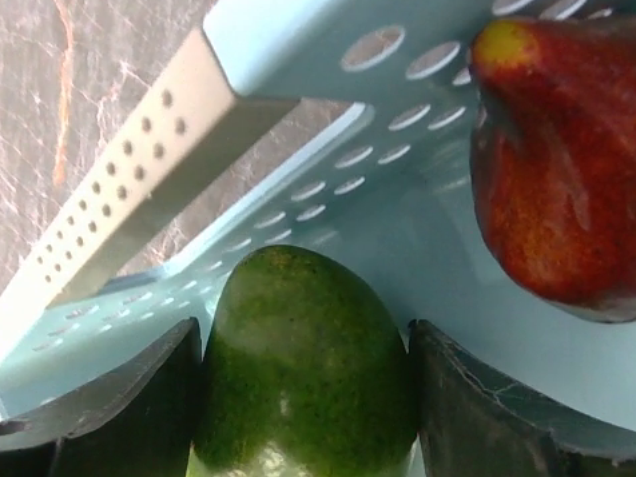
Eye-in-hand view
Guess how far the point at (75, 273) is from the lens. Give it in cm.
Answer:
9.8 cm from the camera.
Along the viewing direction, how far away is the point at (436, 337)? Give it in cm.
Answer:
The depth is 12.5 cm.
Along the viewing direction, how far away is the point at (144, 266)? Give it in cm.
Answer:
I'd say 23.2 cm.
